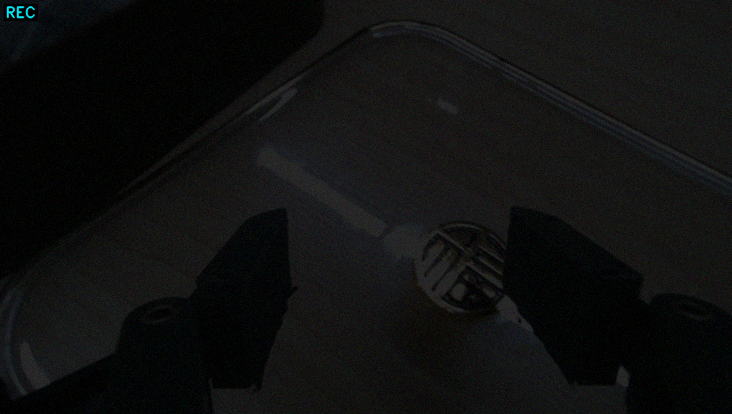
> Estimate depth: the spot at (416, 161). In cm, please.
17.6cm
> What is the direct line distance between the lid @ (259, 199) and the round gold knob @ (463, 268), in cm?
9.0cm
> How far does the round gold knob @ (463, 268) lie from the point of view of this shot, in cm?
14.9cm
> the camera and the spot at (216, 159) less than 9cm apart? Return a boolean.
False
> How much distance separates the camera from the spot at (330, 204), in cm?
16.3cm
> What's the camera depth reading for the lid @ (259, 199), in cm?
16.3cm
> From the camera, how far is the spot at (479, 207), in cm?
16.4cm
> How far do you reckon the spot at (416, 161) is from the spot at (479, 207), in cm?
3.6cm
